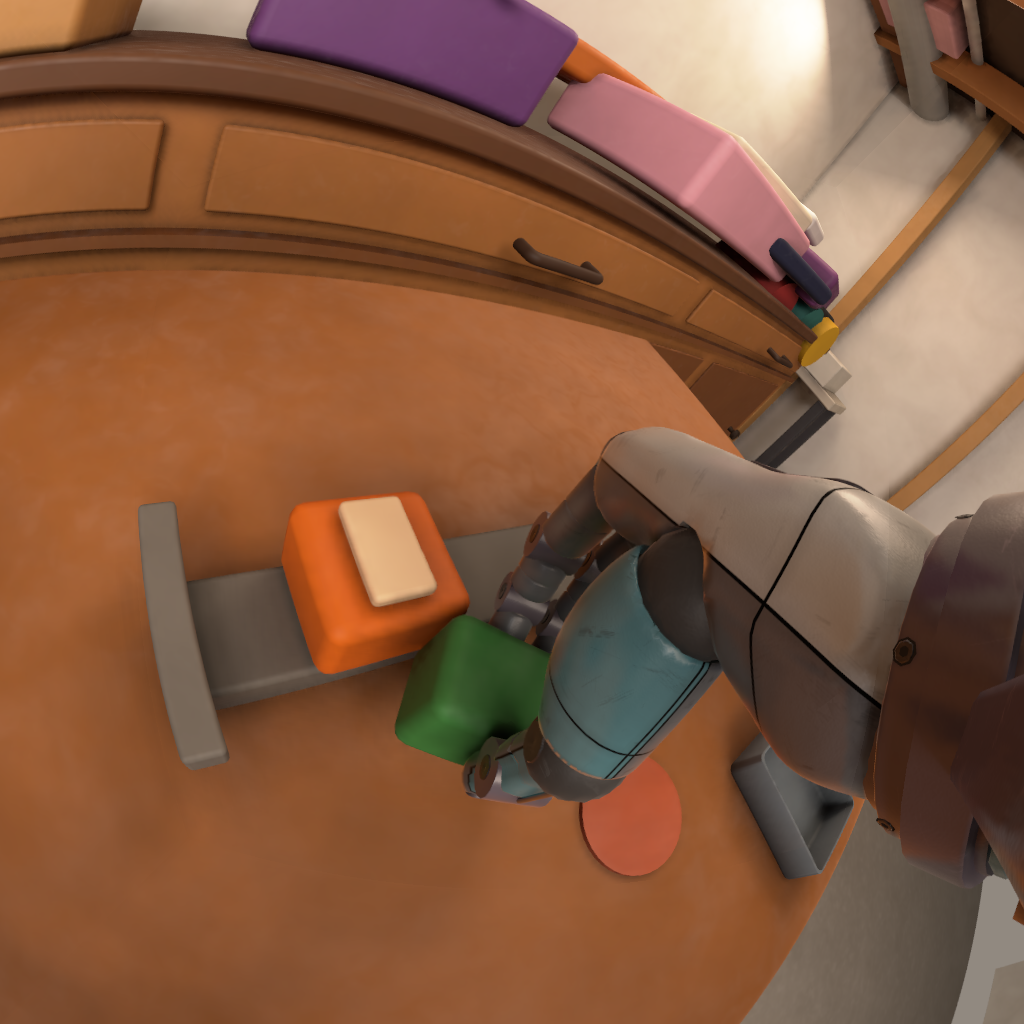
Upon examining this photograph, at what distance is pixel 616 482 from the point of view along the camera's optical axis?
0.135 m

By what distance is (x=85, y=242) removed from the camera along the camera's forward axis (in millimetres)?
380

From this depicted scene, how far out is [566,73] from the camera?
0.863 meters

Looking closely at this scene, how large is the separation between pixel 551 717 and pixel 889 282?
3090 millimetres

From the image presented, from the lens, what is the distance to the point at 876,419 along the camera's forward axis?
2132mm

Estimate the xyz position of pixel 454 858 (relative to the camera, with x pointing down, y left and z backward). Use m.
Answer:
(0.178, 0.030, -0.201)

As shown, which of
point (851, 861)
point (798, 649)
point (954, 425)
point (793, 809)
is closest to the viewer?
point (798, 649)

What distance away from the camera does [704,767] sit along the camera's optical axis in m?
0.312

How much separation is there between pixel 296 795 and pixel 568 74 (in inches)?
57.23

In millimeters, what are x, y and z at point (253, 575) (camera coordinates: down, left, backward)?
(32, 129, -214)

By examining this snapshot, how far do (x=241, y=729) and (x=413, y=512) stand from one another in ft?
0.458

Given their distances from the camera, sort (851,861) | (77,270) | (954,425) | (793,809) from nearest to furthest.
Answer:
1. (793,809)
2. (77,270)
3. (851,861)
4. (954,425)

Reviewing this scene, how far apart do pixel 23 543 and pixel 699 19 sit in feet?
7.633

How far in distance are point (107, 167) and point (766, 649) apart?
0.751 metres

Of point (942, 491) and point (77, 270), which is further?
point (942, 491)

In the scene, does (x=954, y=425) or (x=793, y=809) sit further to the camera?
(x=954, y=425)

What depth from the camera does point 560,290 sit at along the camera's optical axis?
0.942 meters

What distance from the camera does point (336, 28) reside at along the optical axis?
1.564ft

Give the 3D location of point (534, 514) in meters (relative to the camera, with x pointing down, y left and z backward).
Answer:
(0.002, -0.018, -0.390)

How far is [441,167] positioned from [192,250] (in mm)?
394

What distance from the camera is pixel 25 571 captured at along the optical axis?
0.534ft

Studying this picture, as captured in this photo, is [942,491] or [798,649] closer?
[798,649]

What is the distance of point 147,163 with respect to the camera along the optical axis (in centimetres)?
36.2
